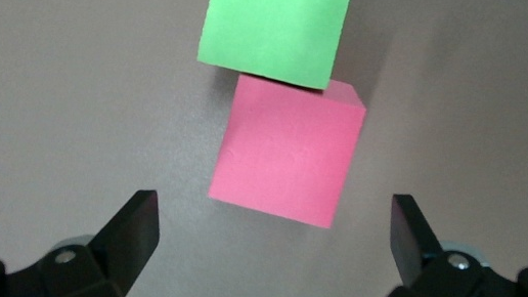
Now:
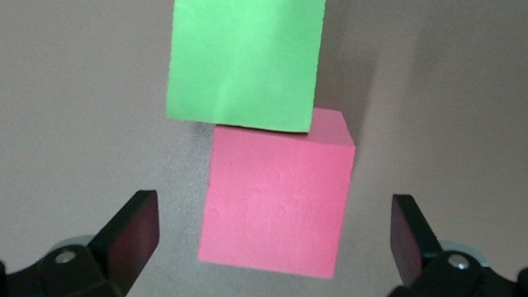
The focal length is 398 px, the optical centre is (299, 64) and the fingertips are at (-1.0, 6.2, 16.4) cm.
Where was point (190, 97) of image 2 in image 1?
[222, 44]
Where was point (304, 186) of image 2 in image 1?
[314, 139]
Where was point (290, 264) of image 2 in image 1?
[292, 210]
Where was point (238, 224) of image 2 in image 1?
[249, 167]
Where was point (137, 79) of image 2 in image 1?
[166, 30]
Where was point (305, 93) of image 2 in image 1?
[327, 53]
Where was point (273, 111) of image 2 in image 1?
[296, 66]
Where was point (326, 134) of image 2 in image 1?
[340, 96]
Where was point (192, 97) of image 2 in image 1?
[223, 45]
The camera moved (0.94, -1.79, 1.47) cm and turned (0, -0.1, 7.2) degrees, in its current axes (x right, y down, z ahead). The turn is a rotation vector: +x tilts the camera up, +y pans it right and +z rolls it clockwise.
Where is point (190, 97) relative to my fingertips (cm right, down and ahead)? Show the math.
In image 1: (222, 44)
Lens distortion: small
Without the rotation = (222, 44) rotated by (0, 0.1, -7.2) degrees = (221, 54)
Shift in y = 54 - 97 = -43 px
Pixels from centre = 54 - 64 = -10 px
Depth = (focal length * move down - pixels from centre * move ahead) / shift = (398 * (-1.79) - (-10) * 1.47) / (-43) = (-712.42 - (-14.7)) / (-43) = -697.72 / (-43) = 16.2 cm
Right of the camera = (x - centre x) * depth / focal length = (190 - 299) * 16.2 / 398 = -4.4 cm
Down from the camera = (y - centre y) * depth / focal length = (97 - 64) * 16.2 / 398 = 1.3 cm
Offset = (right, down, depth) - fingertips = (-4.4, 1.3, 16.2) - (-1.0, 6.2, 16.4) = (-3.4, -4.9, -0.2) cm
Between the fingers? no
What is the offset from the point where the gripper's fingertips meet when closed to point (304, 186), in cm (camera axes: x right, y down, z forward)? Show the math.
In image 1: (314, 139)
Lens distortion: small
Without the rotation = (314, 139) rotated by (0, 0.1, -7.2) degrees = (324, 136)
Shift in y = 136 - 186 = -50 px
Pixels from centre = 136 - 64 = 72 px
Depth = (focal length * move down - pixels from centre * move ahead) / shift = (398 * (-1.79) - 72 * 1.47) / (-50) = (-712.42 - 105.84) / (-50) = -818.26 / (-50) = 16.4 cm
Right of the camera = (x - centre x) * depth / focal length = (304 - 299) * 16.4 / 398 = 0.2 cm
Down from the camera = (y - centre y) * depth / focal length = (186 - 64) * 16.4 / 398 = 5.0 cm
Offset = (right, down, depth) - fingertips = (0.2, 5.0, 16.4) - (-1.0, 6.2, 16.4) = (1.2, -1.2, 0.0) cm
Between the fingers? maybe
